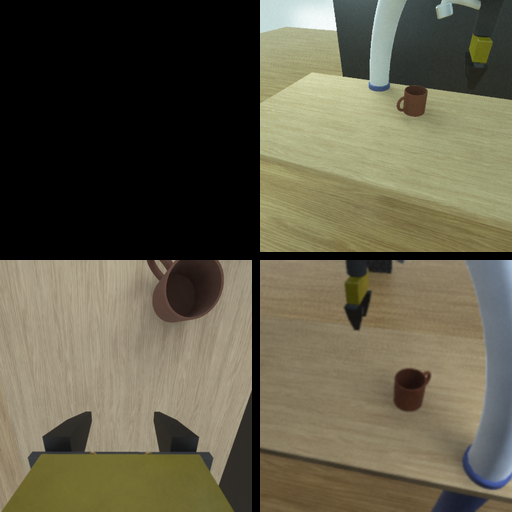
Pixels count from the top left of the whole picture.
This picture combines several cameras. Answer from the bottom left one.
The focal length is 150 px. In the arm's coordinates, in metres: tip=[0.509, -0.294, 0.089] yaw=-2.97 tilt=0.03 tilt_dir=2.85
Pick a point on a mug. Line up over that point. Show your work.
Mug: pixel (186, 289)
Going straight down, the gripper lands at: (122, 374)
Gap right in the image ≈ 0.107 m
Gap up in the image ≈ 0.147 m
Image right, in the arm's axes = (cos(yaw), sin(yaw)) = (cos(-2.97), sin(-2.97)) = (-0.985, -0.171)
Image up, in the arm's axes = (-sin(yaw), cos(yaw)) = (0.171, -0.985)
Move = gap right × image right + gap up × image up = 0.107 × (-0.985, -0.171) + 0.147 × (0.171, -0.985) = (-0.080, -0.163) m
Target = tip + move = (0.509, -0.294) + (-0.080, -0.163) = (0.429, -0.457) m
Length of the move = √((-0.080)² + (-0.163)²) = 0.182 m
Lined up to begin with (within 0.02 m)? 0.182 ≥ 0.02, so no
